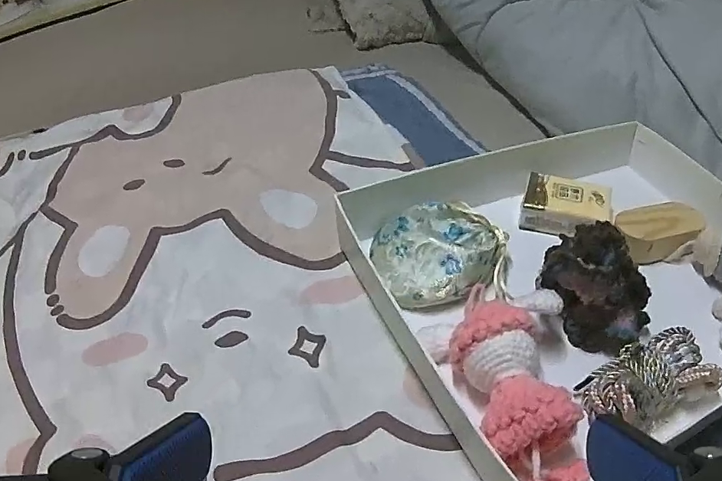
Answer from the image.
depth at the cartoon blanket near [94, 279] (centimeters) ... 41.1
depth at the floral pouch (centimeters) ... 39.0
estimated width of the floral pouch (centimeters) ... 9.3
